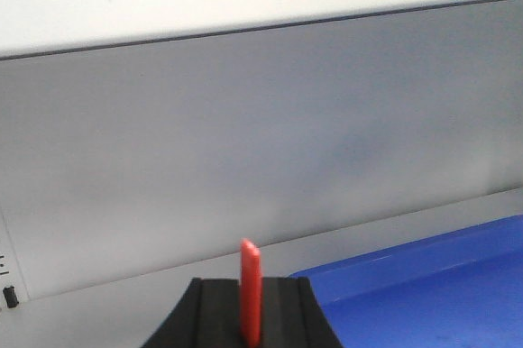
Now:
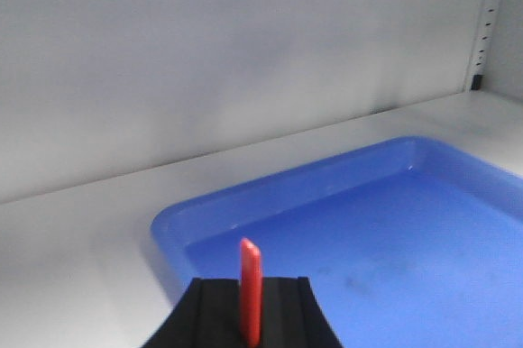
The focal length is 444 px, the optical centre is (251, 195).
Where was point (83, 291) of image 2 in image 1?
hidden
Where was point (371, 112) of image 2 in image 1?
[488, 192]
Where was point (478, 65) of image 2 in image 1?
out of view
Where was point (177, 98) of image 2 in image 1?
[298, 183]
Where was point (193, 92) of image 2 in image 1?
[312, 177]
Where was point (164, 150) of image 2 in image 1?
[286, 227]
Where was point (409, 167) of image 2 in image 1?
out of view
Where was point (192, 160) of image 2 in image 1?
[311, 236]
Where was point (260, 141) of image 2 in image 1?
[373, 220]
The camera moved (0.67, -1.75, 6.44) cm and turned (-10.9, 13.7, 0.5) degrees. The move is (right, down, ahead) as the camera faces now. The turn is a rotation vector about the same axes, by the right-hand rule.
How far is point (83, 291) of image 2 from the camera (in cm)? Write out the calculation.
Match in image 1: hidden, so can't triangulate
Estimated depth: about 34.0 cm
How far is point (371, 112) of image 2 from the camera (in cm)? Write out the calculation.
Match in image 1: (488, 192)
Lens distortion: small
Corrected for the turn = (488, 192) rotated by (10.9, -13.7, -0.5) degrees = (367, 109)
Parallax in x = 367 - 371 = -4 px, too small to triangulate
Estimated depth: about 65.3 cm
